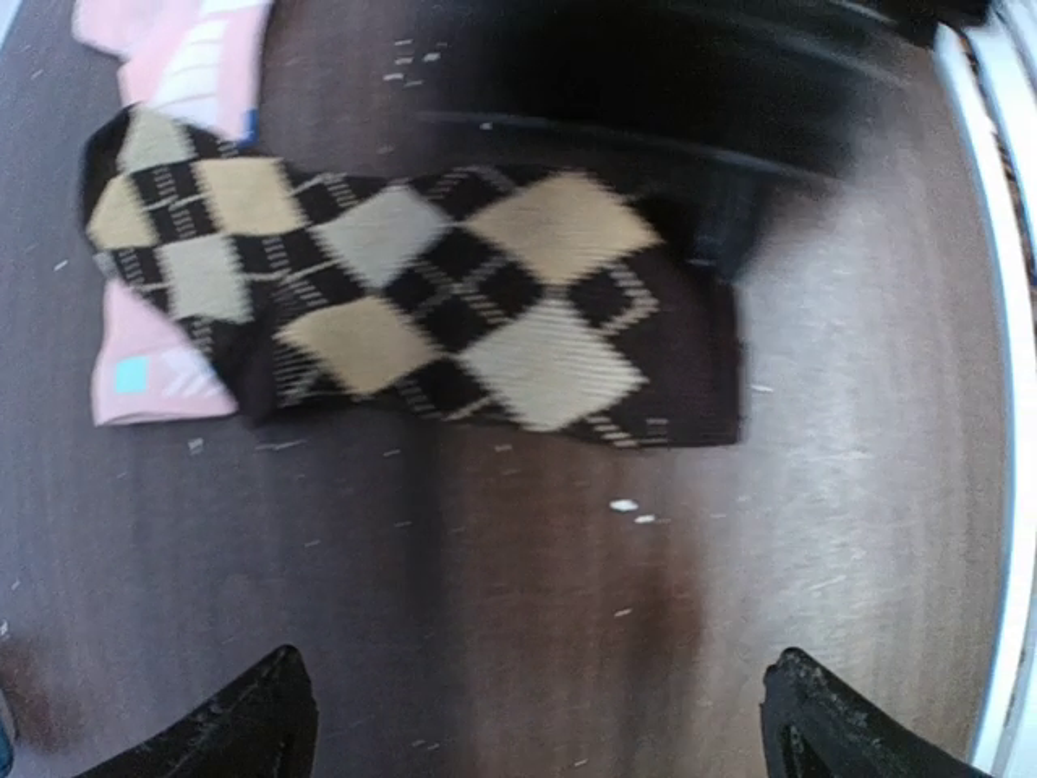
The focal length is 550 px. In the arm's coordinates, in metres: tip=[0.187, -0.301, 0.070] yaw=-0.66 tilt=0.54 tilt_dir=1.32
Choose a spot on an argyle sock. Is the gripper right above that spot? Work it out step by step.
Argyle sock: pixel (512, 295)
Spot straight below the gripper: (586, 599)
Offset right in the image ~ -0.021 m
Offset up in the image ~ 0.089 m
Image right, in the arm's axes = (cos(yaw), sin(yaw)) = (cos(-0.66), sin(-0.66)) = (0.790, -0.613)
Image up, in the arm's axes = (-sin(yaw), cos(yaw)) = (0.613, 0.790)
Move = offset right * image right + offset up * image up = -0.021 * (0.790, -0.613) + 0.089 * (0.613, 0.790) = (0.038, 0.083) m
Goal = tip + move = (0.187, -0.301) + (0.038, 0.083) = (0.225, -0.218) m
Distance to move = sqrt(0.038**2 + 0.083**2) = 0.091 m
Lined up (within 0.02 m)? 0.091 >= 0.02, so no
